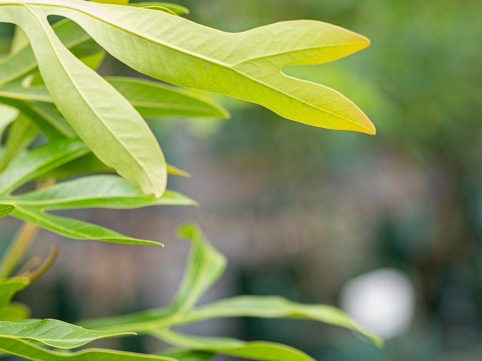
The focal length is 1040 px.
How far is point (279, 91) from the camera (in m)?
0.289
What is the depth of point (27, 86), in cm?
34.0
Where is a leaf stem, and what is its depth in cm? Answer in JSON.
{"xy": [15, 250], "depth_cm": 41.8}
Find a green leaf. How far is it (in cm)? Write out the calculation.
Pixel: (276, 312)
Opposite edges: (186, 313), (378, 340)
Size in the image = √((378 - 186)² + (340 - 313)²) = 194 px
True size ≈ 7.2 cm
Distance from the camera = focal length · true size / size in the image = 1040 · 7.2 / 194 = 38.6 cm
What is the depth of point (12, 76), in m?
0.338
